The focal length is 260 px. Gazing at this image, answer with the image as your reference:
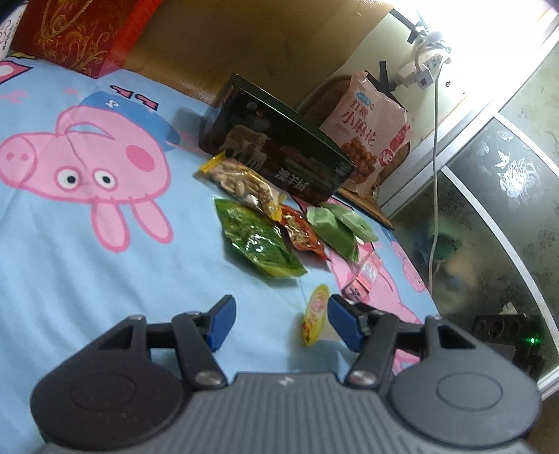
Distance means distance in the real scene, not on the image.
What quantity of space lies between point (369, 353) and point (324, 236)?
247 mm

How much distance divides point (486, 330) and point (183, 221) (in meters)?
0.300

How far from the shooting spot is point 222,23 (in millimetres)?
319

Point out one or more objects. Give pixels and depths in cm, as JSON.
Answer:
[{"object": "dark rectangular box", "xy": [276, 154], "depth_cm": 30.3}, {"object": "green packet", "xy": [257, 241], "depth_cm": 21.0}, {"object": "red packet", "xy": [300, 234], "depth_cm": 26.0}, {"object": "large pink snack bag", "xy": [367, 133], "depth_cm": 49.7}]

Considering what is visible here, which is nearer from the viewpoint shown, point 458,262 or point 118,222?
point 118,222

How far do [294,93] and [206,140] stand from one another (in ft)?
0.982

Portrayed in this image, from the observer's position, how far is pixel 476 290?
552 millimetres

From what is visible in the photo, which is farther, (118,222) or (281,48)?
(281,48)

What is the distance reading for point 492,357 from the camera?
5.3 centimetres

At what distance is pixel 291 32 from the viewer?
0.359 metres

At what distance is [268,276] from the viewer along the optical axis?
0.677 feet

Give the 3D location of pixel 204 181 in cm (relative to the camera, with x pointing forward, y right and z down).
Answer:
(23.6, -7.8, -5.6)

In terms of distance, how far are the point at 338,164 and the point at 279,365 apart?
0.876ft

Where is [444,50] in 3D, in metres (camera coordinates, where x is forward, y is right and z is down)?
(0.396, 0.368, -0.440)

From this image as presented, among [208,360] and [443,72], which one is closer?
[208,360]

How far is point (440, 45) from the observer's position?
389mm

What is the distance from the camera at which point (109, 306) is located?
108mm

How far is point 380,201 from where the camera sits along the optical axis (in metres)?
0.799
